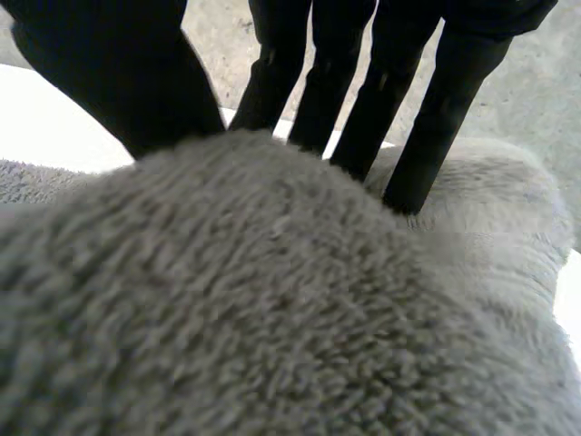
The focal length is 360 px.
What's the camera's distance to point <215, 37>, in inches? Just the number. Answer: 17.7
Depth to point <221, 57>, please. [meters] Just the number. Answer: 0.460
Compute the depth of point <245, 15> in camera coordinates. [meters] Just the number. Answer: 0.439
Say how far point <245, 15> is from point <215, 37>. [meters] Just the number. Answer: 0.046
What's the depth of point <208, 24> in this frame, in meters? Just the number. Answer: 0.441
